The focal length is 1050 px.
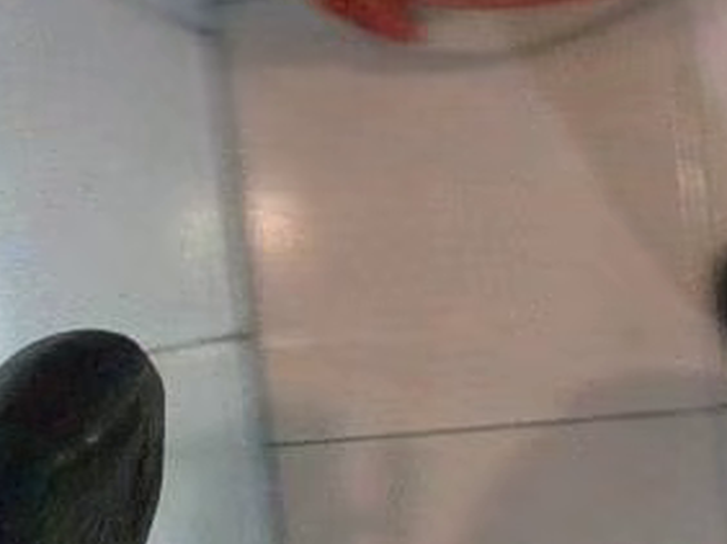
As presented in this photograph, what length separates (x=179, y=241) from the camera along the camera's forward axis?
0.62 m

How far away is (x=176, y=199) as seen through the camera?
0.62 meters

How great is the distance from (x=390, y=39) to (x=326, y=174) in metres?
0.09

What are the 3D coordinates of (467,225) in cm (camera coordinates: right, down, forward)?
(6.5, -2.8, 65.5)

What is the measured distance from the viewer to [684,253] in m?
0.62

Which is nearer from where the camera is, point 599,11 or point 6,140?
point 6,140

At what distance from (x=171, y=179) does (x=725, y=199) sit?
32.6 centimetres

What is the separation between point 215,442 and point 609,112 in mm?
309

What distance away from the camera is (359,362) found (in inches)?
26.67

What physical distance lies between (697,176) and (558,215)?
3.36 inches

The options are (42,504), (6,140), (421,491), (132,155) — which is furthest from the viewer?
(421,491)

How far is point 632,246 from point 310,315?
0.683ft

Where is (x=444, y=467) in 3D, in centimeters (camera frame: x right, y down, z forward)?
(5.2, 12.5, 66.6)

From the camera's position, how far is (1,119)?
46.5 cm

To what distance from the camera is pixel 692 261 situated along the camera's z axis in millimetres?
624

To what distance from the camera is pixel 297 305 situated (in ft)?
2.25

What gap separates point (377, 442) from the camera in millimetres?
676

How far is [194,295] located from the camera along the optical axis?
25.07 inches

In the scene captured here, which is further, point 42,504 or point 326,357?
point 326,357

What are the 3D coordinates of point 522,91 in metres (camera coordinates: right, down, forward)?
(0.096, -0.109, 0.643)

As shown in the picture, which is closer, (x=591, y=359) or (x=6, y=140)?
(x=6, y=140)

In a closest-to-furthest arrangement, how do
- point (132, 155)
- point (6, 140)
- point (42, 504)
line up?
point (42, 504)
point (6, 140)
point (132, 155)

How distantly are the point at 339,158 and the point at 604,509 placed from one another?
276 mm
